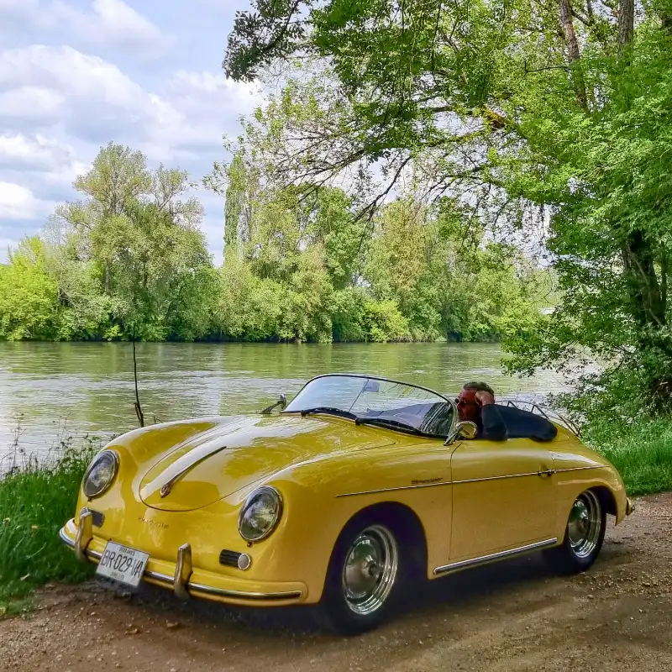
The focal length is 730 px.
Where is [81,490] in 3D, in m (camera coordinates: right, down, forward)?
(-1.48, 0.91, 4.28)

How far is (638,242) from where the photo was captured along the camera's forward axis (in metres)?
14.1

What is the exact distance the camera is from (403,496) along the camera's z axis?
3906 millimetres

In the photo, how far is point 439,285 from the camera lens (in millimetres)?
32500

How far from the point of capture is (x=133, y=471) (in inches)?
165

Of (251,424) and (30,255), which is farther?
(30,255)

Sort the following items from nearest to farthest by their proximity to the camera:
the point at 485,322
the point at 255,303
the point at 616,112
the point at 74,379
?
the point at 616,112 → the point at 74,379 → the point at 485,322 → the point at 255,303

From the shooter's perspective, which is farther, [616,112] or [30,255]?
[30,255]

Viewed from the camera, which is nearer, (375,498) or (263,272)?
(375,498)

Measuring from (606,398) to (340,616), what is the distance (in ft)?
42.7

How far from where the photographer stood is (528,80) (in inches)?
561

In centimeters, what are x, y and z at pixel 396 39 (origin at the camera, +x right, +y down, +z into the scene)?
(63, -307, 756)

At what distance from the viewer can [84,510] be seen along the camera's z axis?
4109 millimetres

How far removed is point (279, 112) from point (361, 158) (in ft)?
8.69

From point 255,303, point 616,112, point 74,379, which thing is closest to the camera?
point 616,112

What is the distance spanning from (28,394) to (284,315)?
107 ft

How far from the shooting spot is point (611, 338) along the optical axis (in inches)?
595

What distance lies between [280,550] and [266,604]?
241mm

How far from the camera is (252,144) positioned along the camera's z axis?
1647 cm

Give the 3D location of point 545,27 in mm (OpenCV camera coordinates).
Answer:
(4961, -7307, 17328)

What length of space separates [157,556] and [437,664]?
145 cm

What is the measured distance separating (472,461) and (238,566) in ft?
5.52

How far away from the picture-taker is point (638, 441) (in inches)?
417
